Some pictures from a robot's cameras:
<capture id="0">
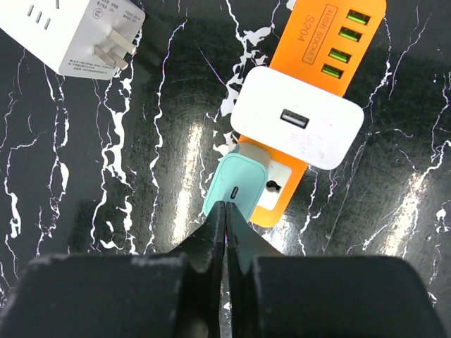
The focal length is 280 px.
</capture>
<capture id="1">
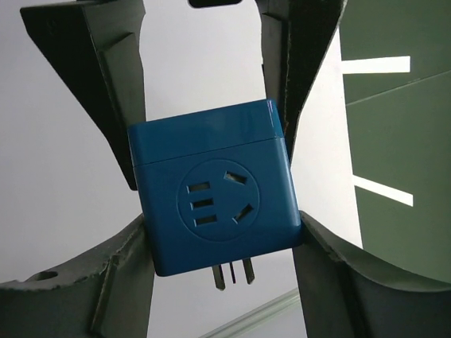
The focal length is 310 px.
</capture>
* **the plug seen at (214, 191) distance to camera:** 11 cm
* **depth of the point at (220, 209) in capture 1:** 11 cm
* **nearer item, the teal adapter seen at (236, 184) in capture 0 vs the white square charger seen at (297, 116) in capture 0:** the white square charger
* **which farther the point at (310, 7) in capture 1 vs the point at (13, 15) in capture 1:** the point at (13, 15) in capture 1
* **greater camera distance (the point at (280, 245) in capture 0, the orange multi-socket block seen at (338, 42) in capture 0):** the point at (280, 245) in capture 0
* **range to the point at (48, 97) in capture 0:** 24 cm
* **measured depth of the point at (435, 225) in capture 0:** 20 cm
